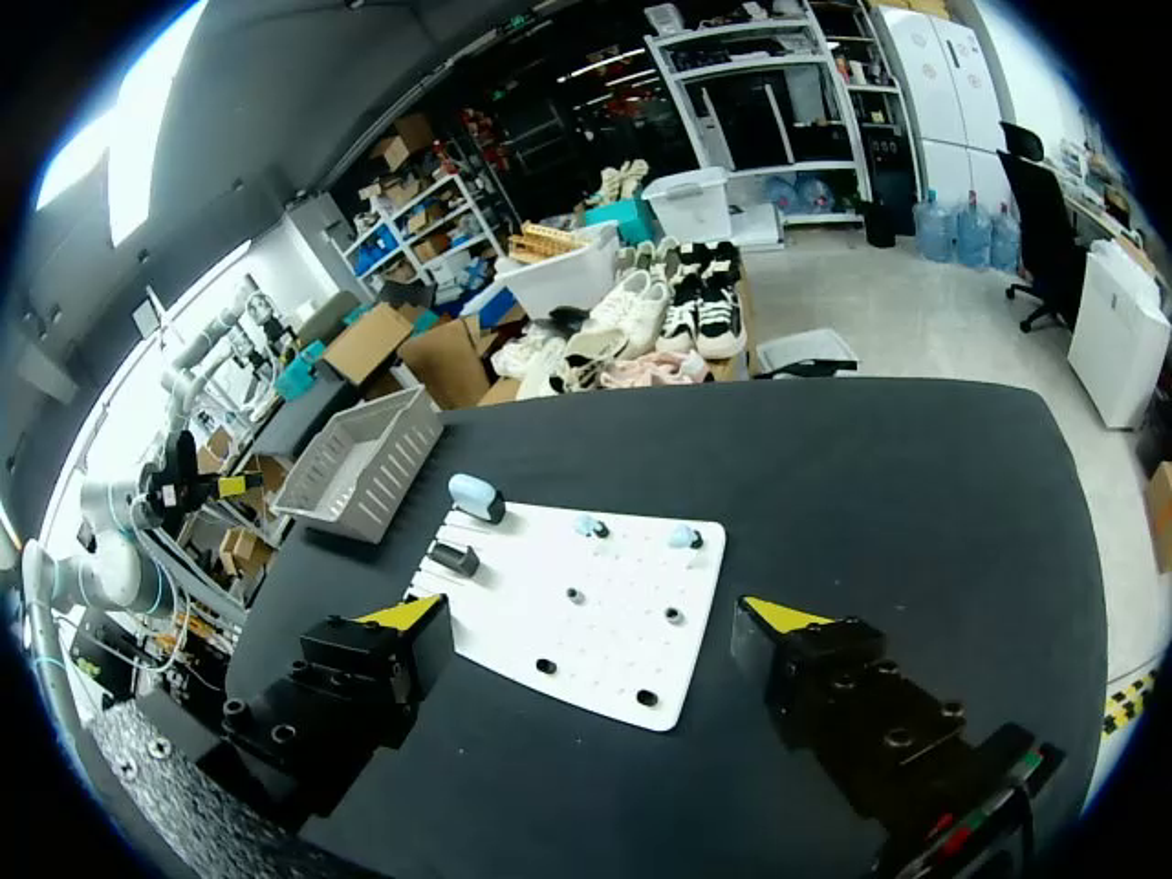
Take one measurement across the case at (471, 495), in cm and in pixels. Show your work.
Real size ≈ 6.0 cm
Edge pixels: (449, 484), (505, 512)
Size in the image = √((505 - 449)² + (512 - 484)²) = 63 px
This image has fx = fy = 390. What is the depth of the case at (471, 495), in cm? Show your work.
Distance from the camera = focal length · real size / size in the image = 390 · 6.0 / 63 = 37.1 cm
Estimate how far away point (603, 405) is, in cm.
45.1
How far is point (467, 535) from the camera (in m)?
0.384
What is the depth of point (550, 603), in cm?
29.4
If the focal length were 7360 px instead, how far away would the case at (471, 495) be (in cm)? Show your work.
Distance from the camera = focal length · real size / size in the image = 7360 · 6.0 / 63 = 701.0 cm
